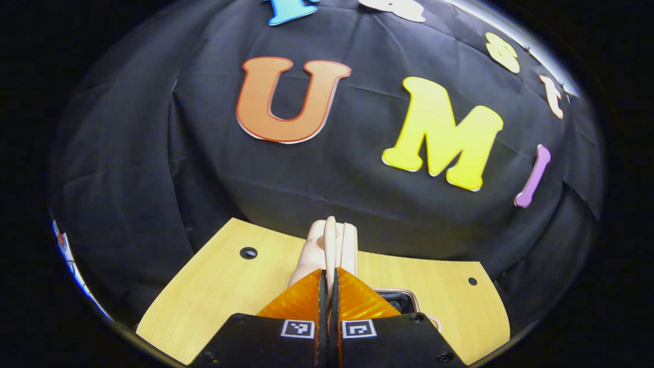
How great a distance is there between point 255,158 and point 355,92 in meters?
0.334

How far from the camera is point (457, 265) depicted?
53.4cm

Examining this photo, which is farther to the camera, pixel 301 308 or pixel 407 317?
pixel 301 308

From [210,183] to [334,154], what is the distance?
443 mm

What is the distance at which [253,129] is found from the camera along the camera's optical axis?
1.539 feet

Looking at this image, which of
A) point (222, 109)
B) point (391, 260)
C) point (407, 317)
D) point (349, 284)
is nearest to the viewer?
point (407, 317)

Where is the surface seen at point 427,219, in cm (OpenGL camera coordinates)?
(30.5, -12.2, -50.0)

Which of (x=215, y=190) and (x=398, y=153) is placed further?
(x=215, y=190)

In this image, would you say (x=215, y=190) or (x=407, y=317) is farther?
(x=215, y=190)

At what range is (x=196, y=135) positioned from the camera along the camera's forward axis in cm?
47.7

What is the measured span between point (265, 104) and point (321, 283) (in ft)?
1.609

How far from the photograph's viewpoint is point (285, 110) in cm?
44.6

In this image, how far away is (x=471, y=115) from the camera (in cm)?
36.7

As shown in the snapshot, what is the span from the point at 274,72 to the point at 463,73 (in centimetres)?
53.2

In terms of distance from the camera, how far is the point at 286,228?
587 millimetres

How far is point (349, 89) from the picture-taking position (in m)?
0.413

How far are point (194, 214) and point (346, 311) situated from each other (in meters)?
0.767

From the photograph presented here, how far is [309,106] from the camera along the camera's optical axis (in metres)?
0.437

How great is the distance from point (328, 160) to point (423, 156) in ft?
0.822

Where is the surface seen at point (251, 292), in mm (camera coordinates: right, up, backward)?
(-180, -283, -340)

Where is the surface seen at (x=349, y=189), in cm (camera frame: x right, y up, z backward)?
(6.0, -1.7, -50.3)

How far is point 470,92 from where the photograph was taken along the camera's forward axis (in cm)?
34.4

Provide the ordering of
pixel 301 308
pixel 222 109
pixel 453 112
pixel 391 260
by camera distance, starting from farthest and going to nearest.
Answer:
pixel 391 260 > pixel 222 109 > pixel 453 112 > pixel 301 308
